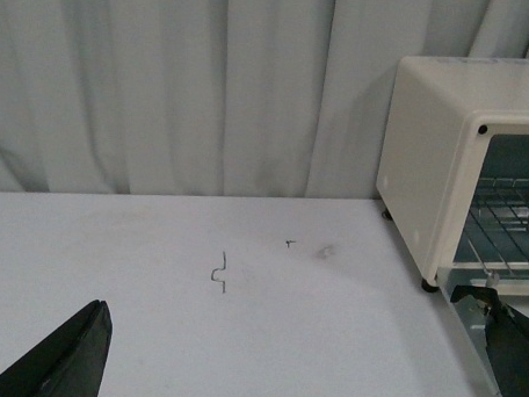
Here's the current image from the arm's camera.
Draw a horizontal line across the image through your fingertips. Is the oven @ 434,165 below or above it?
In the image, the oven @ 434,165 is above the fingertips.

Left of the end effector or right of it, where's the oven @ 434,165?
The answer is right.

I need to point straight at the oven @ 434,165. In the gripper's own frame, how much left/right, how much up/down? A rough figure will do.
The gripper should go 7 in right and 4 in down.

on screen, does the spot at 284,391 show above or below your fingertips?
The spot at 284,391 appears below the fingertips in the photo.

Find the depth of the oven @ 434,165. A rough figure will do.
I'd say 17 in.

